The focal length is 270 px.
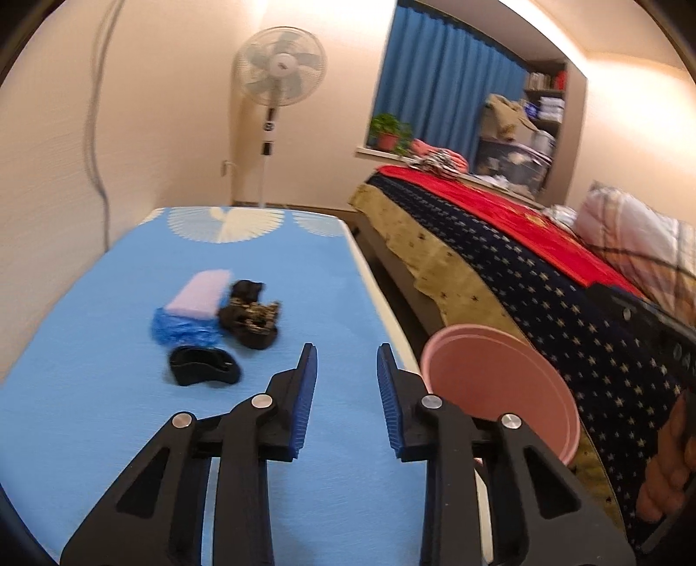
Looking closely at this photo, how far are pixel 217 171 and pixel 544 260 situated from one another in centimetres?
126.8

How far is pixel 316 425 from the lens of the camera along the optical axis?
0.192 m

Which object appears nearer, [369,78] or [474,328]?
[474,328]

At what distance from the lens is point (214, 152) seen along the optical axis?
3.120 ft

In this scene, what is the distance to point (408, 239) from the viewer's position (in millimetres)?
776

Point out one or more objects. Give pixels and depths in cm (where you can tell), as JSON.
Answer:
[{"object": "black-and-gold crumpled wrapper", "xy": [250, 318], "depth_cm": 24.7}, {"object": "blue table", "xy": [109, 414]}, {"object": "lilac sponge", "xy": [200, 295], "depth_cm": 26.8}]

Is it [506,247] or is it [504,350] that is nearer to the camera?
[504,350]

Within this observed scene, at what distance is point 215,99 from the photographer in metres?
0.770

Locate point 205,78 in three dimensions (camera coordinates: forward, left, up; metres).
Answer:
(0.591, 0.470, 0.678)

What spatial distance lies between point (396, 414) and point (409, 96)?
8.287 ft

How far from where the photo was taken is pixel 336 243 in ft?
1.593

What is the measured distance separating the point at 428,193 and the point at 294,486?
0.744 metres

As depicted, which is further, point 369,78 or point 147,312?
point 369,78

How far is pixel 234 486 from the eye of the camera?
44 mm

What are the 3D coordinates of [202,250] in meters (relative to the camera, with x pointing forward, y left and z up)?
(0.406, 0.248, 0.058)

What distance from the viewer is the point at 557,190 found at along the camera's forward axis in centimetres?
190.9

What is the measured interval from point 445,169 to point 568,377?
36.71 inches

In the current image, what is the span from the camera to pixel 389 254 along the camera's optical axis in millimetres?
914
